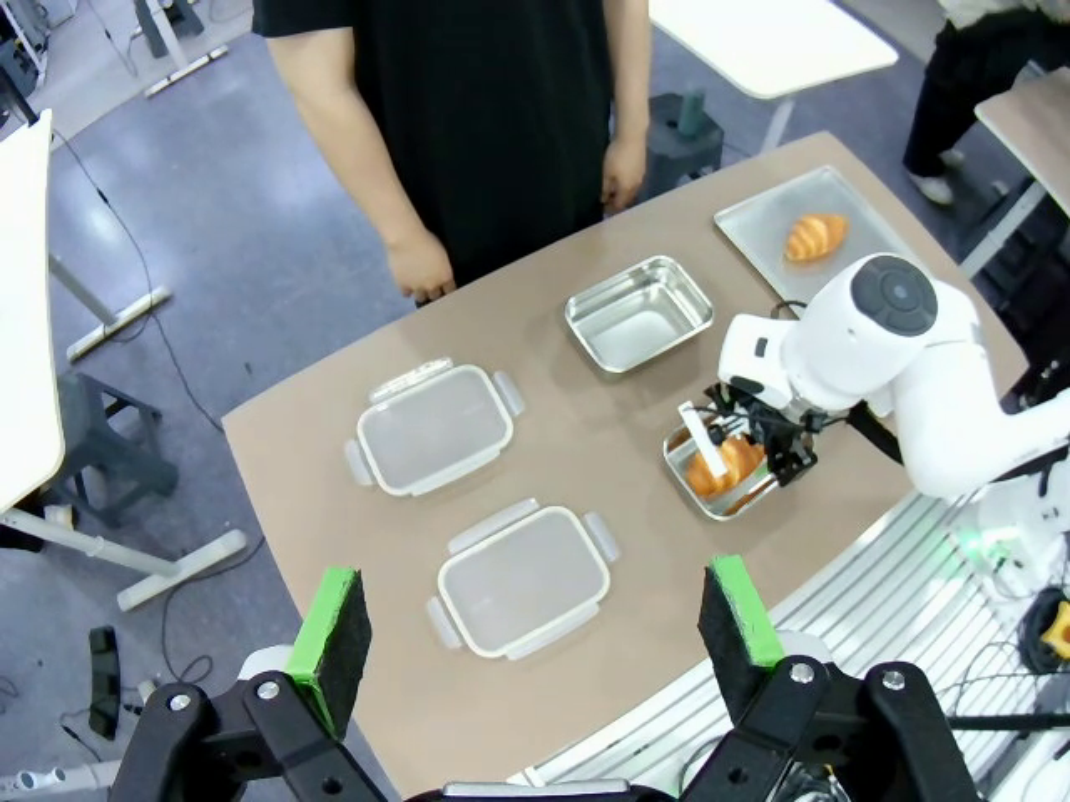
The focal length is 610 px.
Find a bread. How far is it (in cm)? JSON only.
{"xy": [815, 234], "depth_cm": 85.5}
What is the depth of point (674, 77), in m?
2.320
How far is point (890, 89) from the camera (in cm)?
237.7
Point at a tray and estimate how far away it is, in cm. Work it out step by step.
Location: (652, 308)
Endpoints: (619, 275), (659, 353)
Size in pixels = sqrt((659 - 619)**2 + (353 - 275)**2) = 88 px
Real size ~ 12.2 cm
Distance = focal length * real size / size in pixels = 610 * 12.2 / 88 = 84.6 cm
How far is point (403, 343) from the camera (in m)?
0.826
